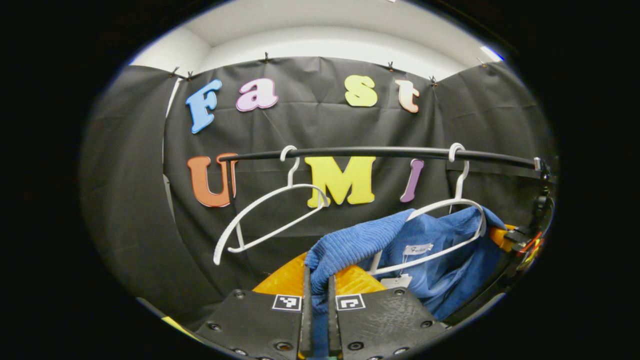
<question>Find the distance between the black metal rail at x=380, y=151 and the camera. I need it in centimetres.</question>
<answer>20.9 centimetres</answer>
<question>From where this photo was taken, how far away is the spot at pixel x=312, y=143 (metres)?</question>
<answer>0.659 metres</answer>
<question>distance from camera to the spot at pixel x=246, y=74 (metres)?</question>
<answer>0.552 metres</answer>
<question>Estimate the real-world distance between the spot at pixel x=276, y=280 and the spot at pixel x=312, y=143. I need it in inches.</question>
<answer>24.9 inches</answer>
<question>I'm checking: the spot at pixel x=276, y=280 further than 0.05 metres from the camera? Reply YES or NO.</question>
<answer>YES</answer>
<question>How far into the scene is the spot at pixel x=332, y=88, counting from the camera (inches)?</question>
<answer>24.8 inches</answer>
